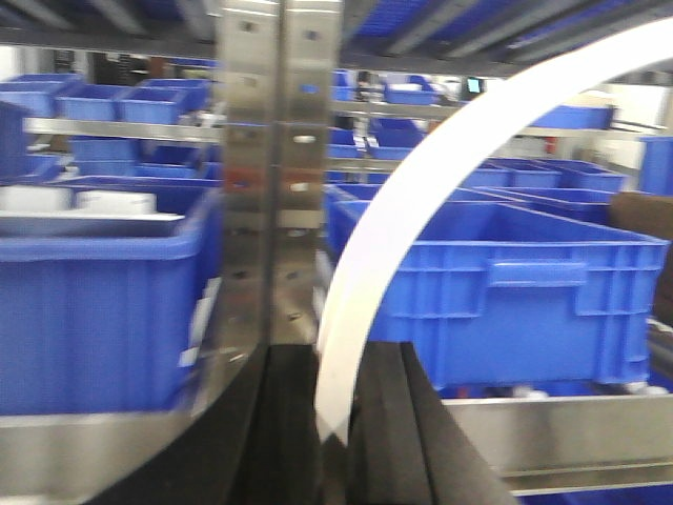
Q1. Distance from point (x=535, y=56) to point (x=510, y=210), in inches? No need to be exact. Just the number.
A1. 19

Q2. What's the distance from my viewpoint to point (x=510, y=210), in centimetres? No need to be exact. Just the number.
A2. 90

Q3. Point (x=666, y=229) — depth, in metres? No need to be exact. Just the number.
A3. 0.87

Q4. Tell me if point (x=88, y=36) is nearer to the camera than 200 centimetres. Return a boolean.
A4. true

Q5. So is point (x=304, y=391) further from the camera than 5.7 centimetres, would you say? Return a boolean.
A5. true

